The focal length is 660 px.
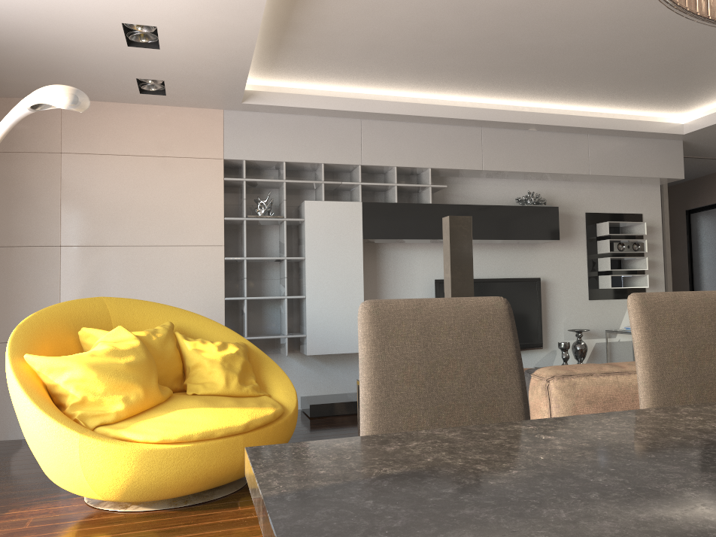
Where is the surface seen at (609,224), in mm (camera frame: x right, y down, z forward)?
(2613, -457, 6651)

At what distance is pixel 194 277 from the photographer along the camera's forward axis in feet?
17.5

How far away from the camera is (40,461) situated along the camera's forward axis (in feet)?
10.0

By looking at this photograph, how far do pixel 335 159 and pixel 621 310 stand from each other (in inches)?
134

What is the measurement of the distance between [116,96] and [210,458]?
3.12 metres

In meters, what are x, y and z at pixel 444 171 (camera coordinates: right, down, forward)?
(0.79, -0.89, 6.04)

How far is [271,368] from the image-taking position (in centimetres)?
415

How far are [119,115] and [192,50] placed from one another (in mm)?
1391

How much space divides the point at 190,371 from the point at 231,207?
2264 millimetres

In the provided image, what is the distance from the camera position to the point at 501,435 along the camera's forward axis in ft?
3.21

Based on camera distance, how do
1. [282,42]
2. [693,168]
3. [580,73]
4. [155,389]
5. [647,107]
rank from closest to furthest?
[155,389] → [282,42] → [580,73] → [647,107] → [693,168]

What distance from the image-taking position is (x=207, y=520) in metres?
3.04

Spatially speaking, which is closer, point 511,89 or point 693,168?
point 511,89

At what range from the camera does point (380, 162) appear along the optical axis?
574 centimetres

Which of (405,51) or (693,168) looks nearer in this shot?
(405,51)

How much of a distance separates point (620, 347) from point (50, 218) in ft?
17.5

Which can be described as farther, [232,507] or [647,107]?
[647,107]

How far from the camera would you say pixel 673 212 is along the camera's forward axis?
9.38 meters

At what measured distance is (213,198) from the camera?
5404 mm

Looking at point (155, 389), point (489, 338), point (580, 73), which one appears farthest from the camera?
point (580, 73)

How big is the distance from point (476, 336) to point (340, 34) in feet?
11.0

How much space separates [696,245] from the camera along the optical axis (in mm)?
8917

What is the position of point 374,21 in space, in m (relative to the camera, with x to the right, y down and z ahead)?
(0.10, -1.55, 4.13)
